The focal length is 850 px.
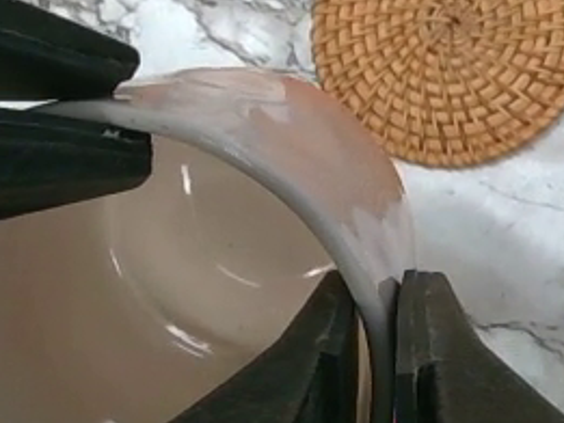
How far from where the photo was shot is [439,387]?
90mm

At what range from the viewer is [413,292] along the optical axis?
12.7 centimetres

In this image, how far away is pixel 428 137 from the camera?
11.86 inches

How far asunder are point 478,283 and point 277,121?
0.171 m

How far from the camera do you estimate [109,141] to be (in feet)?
0.403

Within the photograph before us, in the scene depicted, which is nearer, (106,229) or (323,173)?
(323,173)

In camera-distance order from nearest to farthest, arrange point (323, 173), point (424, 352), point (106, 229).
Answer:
1. point (424, 352)
2. point (323, 173)
3. point (106, 229)

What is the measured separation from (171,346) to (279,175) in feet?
0.293

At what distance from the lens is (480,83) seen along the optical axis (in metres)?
0.296

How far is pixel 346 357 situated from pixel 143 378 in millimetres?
99

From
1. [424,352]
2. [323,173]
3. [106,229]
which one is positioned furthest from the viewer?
[106,229]

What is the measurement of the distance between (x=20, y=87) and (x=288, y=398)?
0.063 m

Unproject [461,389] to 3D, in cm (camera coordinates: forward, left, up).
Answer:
(8.9, -1.9, -1.9)

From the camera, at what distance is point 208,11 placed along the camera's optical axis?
13.61 inches

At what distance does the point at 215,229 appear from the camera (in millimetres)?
203

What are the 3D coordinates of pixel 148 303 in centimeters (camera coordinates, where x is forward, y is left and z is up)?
(20.6, 3.0, -2.1)

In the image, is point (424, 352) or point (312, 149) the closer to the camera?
point (424, 352)

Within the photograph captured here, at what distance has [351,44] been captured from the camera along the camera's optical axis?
12.42 inches

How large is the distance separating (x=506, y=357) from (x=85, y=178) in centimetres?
20.7

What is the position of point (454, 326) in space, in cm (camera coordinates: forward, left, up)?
(11.1, -2.3, -1.5)

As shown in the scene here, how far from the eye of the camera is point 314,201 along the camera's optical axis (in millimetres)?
125

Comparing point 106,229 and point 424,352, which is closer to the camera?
point 424,352

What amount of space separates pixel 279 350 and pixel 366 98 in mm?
215
